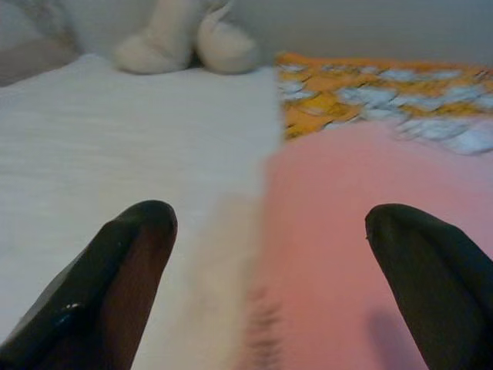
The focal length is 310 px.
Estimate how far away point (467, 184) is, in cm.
20.0
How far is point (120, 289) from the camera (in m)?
0.065
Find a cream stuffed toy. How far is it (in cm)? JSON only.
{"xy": [183, 26], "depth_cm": 95.7}
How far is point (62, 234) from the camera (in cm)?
38.6
